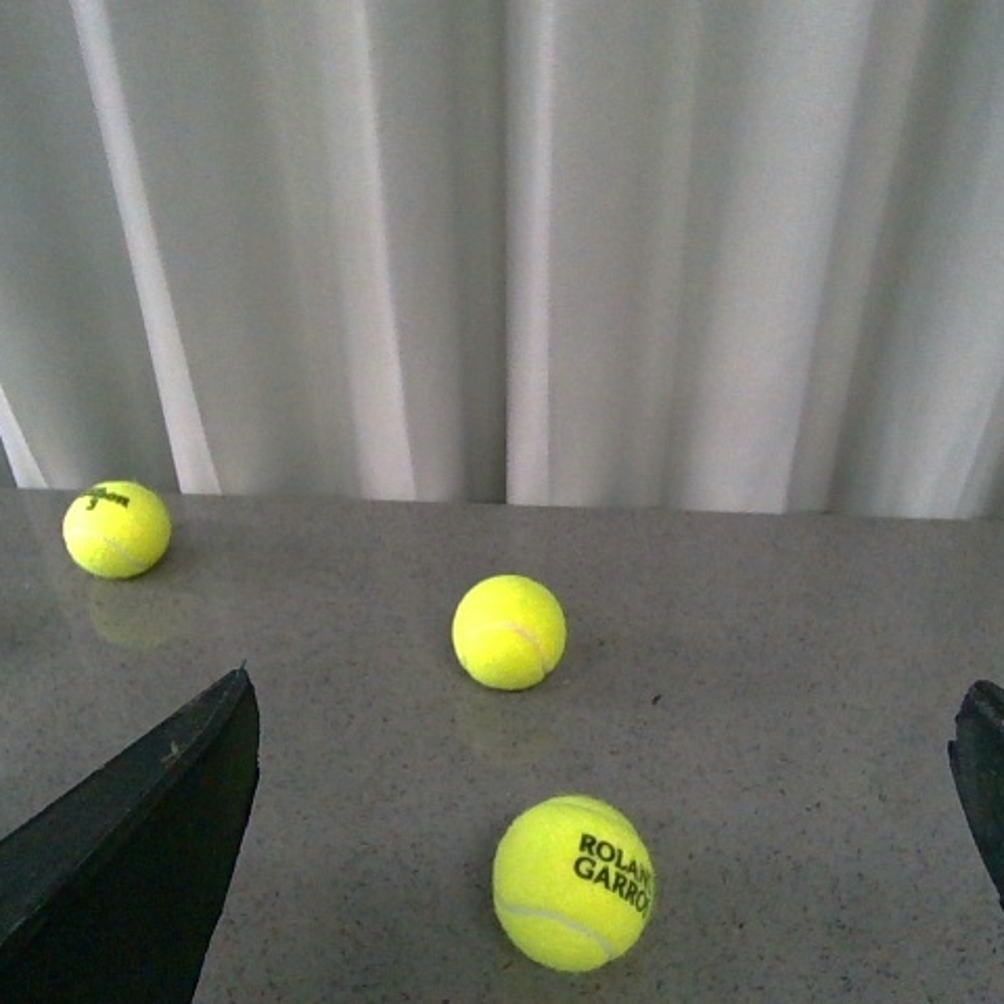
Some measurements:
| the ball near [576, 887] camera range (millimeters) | 324 |
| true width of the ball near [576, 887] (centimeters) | 6.5 |
